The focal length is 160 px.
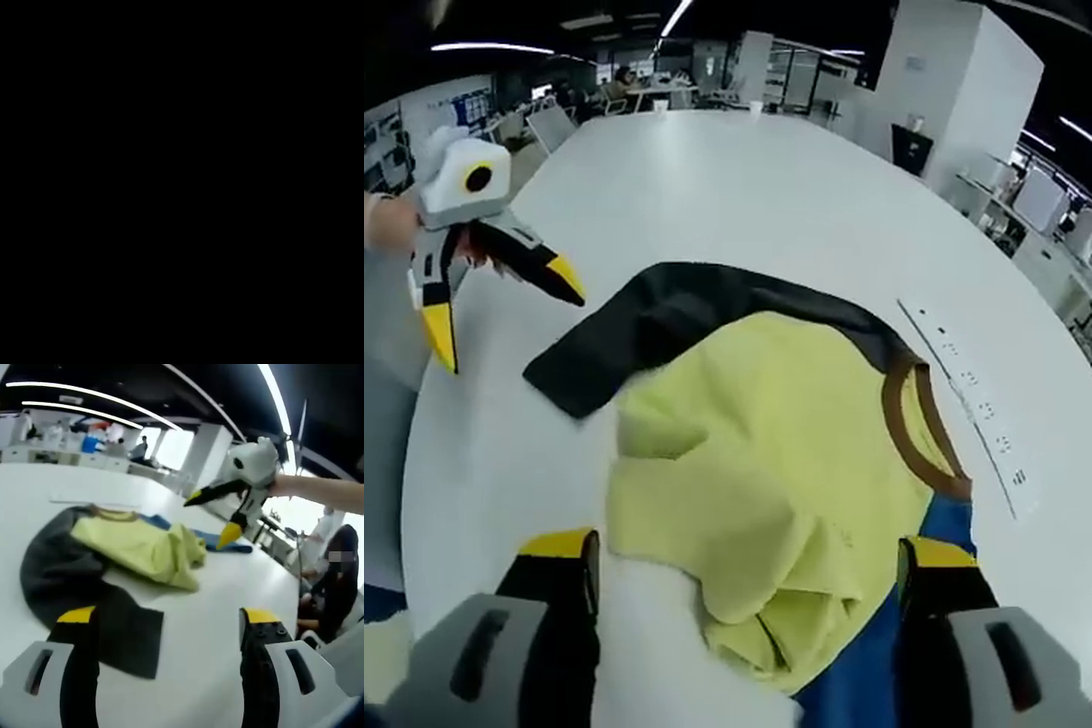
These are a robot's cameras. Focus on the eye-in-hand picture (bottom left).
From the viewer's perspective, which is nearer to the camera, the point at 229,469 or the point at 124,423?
the point at 229,469

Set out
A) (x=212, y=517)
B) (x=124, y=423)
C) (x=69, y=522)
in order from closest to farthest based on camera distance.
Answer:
(x=69, y=522), (x=212, y=517), (x=124, y=423)

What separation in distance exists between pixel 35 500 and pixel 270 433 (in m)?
4.285

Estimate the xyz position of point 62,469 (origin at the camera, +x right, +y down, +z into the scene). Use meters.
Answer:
(-0.580, -0.382, 0.564)

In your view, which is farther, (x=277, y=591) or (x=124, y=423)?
(x=124, y=423)

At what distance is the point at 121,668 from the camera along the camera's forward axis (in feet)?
0.356

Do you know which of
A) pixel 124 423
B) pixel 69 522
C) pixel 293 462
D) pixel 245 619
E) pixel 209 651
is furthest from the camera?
pixel 124 423

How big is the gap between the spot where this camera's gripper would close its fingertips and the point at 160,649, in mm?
67

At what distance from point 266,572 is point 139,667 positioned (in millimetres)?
476

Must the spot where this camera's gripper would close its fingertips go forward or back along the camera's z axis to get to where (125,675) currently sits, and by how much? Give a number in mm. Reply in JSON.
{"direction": "back", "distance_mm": 19}

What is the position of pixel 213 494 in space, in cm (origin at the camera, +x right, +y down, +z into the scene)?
(6.1, -9.7, 29.0)

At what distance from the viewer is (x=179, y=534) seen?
0.259 meters

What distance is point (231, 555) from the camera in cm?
46.4

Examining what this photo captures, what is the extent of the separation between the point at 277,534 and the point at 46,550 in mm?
2418

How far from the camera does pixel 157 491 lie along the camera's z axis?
844 millimetres

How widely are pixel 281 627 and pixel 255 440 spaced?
4932mm

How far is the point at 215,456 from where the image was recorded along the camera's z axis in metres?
3.780

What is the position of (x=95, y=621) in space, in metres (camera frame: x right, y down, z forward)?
(-0.058, 0.052, 0.090)

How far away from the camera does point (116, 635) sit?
135 mm

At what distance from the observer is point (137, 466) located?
7.573 feet

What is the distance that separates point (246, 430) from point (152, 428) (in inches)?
142.51

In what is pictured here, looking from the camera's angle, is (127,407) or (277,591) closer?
(277,591)

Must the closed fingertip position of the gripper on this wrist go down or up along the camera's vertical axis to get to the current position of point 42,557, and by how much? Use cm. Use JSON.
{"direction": "up", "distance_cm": 3.3}

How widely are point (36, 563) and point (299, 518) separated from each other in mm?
3655

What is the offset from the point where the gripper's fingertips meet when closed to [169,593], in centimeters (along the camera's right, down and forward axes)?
(-0.4, 2.1, 10.3)

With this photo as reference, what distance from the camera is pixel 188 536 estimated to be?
29.5 cm

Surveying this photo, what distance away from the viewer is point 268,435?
284.6 cm
